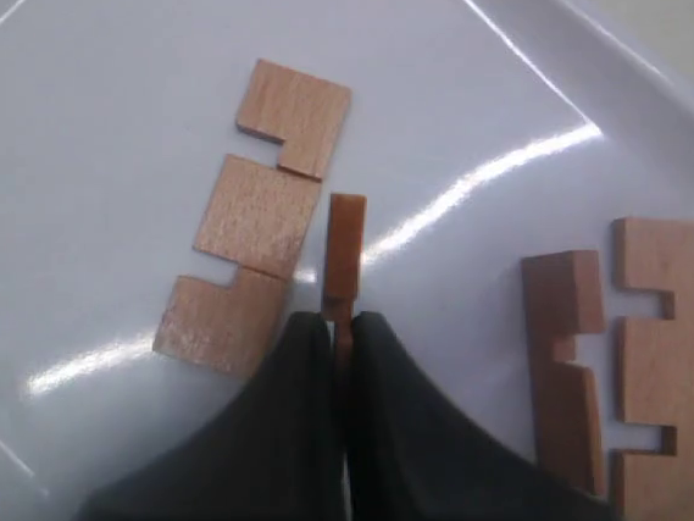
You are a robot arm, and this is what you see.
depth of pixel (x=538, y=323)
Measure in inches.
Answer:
5.7 in
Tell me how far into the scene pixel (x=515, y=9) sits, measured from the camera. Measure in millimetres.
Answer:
155 mm
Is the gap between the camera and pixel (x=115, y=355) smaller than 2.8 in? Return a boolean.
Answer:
false
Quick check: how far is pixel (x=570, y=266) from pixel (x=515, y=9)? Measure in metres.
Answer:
0.071 m
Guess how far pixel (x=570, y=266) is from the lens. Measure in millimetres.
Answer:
132 mm
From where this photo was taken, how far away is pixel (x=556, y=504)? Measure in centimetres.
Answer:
5.8 cm
